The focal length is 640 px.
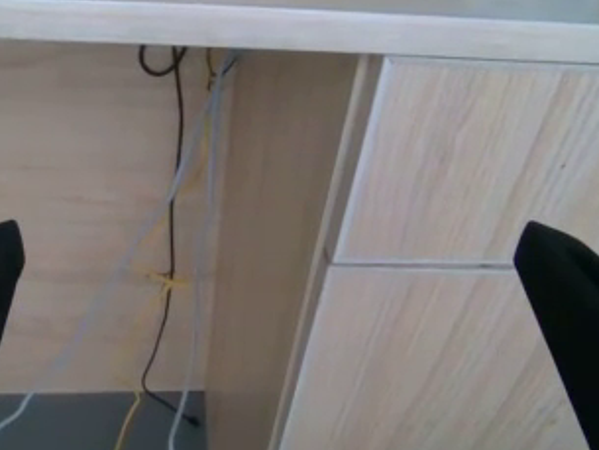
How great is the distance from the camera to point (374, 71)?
0.315m

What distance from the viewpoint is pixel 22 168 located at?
2.895ft

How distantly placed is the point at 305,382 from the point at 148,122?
1.718 ft

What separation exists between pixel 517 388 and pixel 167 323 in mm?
708

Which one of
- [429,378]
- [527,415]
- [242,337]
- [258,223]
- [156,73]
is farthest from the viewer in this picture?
[156,73]

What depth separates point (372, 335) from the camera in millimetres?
433

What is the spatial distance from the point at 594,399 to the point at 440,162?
0.800 ft

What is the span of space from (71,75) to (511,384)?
0.621 m

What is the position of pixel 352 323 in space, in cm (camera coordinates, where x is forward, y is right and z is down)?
(42.2, 3.2, 6.2)

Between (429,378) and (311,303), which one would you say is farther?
(429,378)

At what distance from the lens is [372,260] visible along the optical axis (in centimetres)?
38.7

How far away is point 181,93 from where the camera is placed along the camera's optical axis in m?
0.840

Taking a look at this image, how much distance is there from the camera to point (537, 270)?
133 mm

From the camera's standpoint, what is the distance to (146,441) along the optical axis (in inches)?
44.88

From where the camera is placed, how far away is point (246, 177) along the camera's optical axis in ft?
2.287

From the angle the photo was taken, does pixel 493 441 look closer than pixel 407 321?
No

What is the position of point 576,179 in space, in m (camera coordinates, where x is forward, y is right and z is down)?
(0.372, 0.146, -0.023)

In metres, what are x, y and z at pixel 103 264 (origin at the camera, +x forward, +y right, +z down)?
(1.018, -0.312, 0.062)

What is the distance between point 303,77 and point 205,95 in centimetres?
42.4

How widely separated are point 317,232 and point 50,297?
780 mm

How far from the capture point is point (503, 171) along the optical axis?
0.360 metres

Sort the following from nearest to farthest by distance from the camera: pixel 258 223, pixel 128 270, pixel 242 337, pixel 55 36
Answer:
pixel 55 36 → pixel 258 223 → pixel 242 337 → pixel 128 270

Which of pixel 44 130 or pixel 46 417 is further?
pixel 46 417
